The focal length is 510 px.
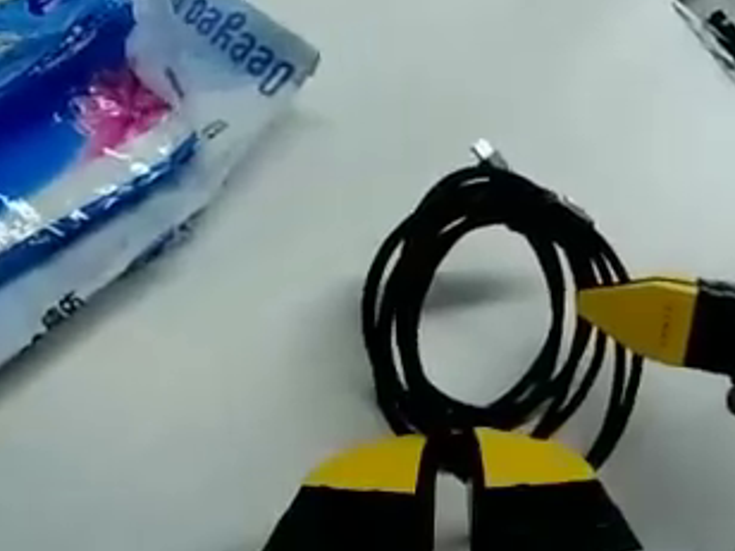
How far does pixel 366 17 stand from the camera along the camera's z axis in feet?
0.89

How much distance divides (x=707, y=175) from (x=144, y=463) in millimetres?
559

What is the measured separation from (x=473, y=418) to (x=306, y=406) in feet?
0.17

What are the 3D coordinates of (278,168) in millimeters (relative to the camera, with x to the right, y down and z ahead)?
(-35, -41, 191)

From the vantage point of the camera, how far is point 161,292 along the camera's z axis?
5.82 inches

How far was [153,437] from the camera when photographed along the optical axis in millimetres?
128

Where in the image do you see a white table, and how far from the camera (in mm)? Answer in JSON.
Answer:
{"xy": [459, 1], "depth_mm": 347}

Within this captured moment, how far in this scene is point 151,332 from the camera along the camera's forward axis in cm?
14.1

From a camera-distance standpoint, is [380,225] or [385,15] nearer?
[380,225]

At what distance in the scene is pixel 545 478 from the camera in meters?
0.09

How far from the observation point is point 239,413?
14.3cm

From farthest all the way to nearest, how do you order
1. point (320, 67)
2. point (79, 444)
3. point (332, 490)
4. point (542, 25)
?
point (542, 25) > point (320, 67) > point (79, 444) > point (332, 490)

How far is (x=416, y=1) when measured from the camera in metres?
0.31

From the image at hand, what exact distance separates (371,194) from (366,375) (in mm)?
78

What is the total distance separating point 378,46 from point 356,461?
0.23m

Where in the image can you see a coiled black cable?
[495, 299]

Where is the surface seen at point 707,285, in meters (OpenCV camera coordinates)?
(0.113, 0.006, 0.142)

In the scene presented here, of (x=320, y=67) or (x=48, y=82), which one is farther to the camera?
(x=320, y=67)

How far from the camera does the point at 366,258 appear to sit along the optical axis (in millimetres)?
191
